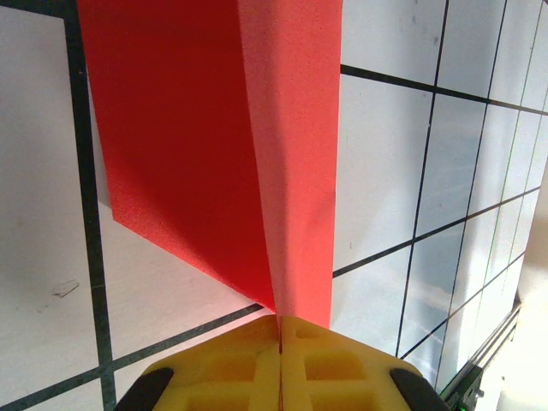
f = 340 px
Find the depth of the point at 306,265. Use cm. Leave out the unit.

15.5

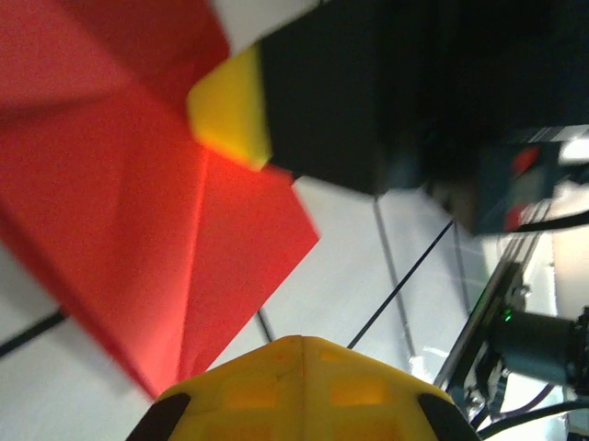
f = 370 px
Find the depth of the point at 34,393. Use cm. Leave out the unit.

9.7

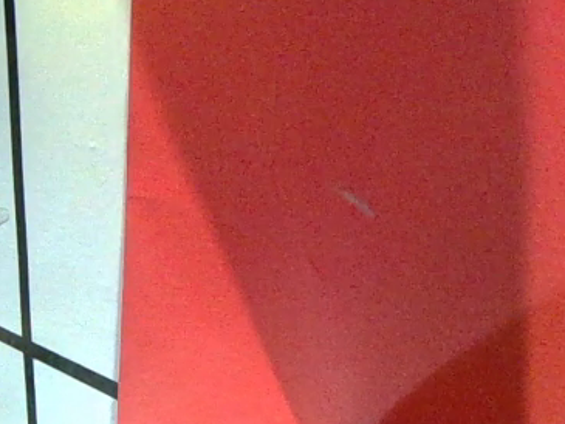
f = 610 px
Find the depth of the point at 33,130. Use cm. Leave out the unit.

13.3

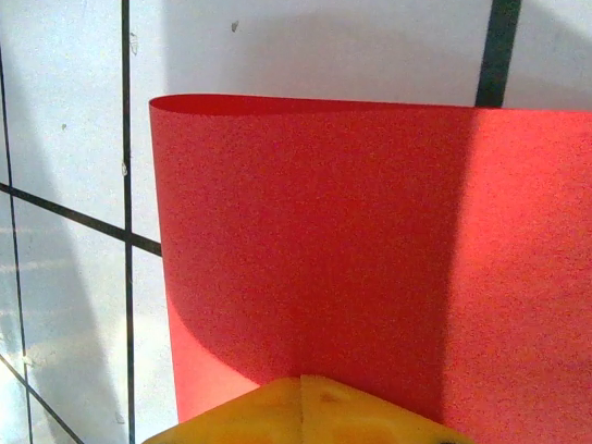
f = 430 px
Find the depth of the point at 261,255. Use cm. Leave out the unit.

8.6

